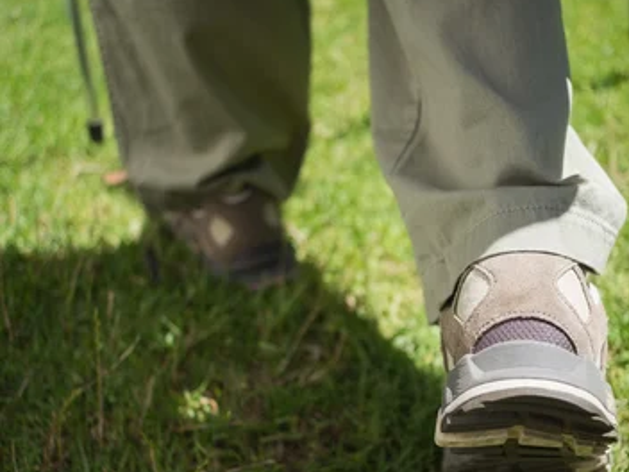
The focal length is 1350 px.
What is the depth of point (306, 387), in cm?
88.9
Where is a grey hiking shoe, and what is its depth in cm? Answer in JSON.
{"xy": [526, 372], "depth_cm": 67.9}
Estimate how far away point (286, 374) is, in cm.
90.3
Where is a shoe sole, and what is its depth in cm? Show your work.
Location: (526, 415)
Edge pixels: (438, 413), (615, 417)
Apparent size = √((615 - 438)² + (417 - 413)²) = 177 px
Physical size ≈ 9.0 cm
Distance = focal length × physical size / apparent size = 1350 × 9.0 / 177 = 68.6 cm
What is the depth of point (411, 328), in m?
0.935
